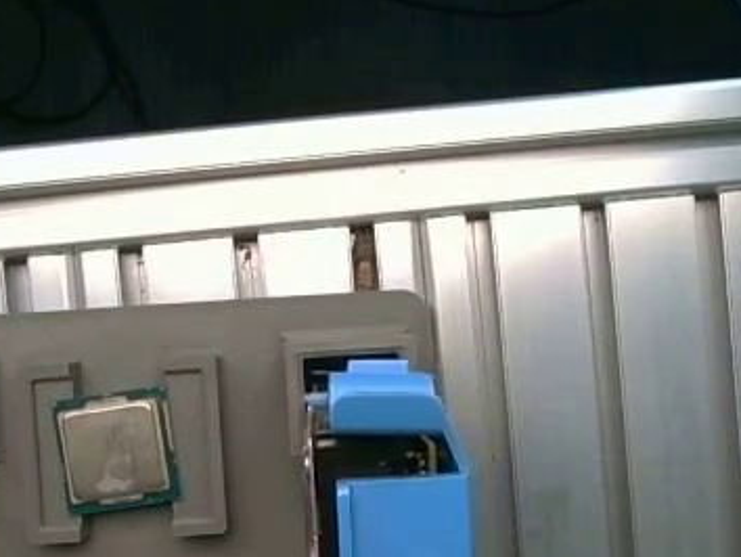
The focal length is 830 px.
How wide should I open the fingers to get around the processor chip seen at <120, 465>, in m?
Something like 0.035 m.
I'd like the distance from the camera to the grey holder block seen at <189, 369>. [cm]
The depth is 26.8 cm.
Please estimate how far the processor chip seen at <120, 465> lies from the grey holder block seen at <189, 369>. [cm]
I get 3.8 cm.
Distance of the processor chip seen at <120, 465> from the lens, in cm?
26.5 cm or so.
